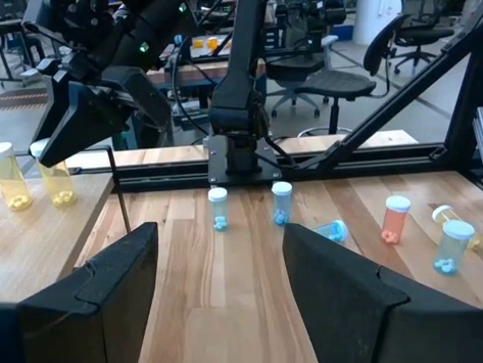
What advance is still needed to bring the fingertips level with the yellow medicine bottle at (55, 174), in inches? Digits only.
7.6
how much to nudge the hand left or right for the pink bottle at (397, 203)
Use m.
right: 0.234
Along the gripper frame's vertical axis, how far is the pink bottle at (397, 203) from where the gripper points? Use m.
down: 0.107
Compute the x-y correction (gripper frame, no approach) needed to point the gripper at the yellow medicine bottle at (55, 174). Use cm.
left: 14.3 / down: 4.3
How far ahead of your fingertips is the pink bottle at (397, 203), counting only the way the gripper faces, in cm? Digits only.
27.3
